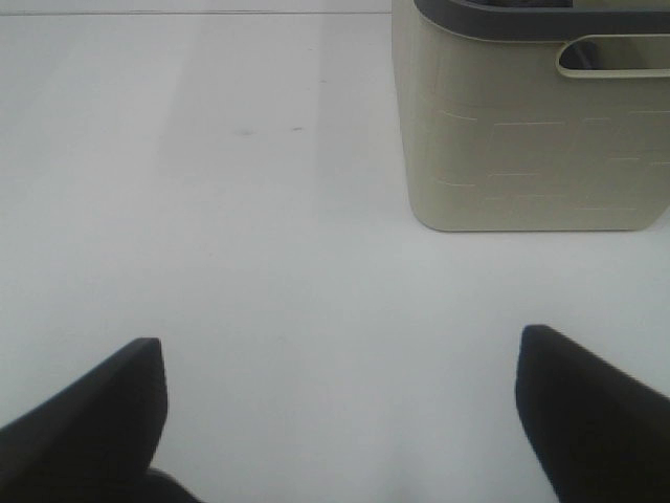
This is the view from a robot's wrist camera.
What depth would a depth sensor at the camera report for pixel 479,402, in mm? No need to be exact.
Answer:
352 mm
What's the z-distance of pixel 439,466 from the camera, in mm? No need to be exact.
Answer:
327 mm
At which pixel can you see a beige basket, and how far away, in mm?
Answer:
523,137, 353 mm
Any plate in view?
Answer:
Nope
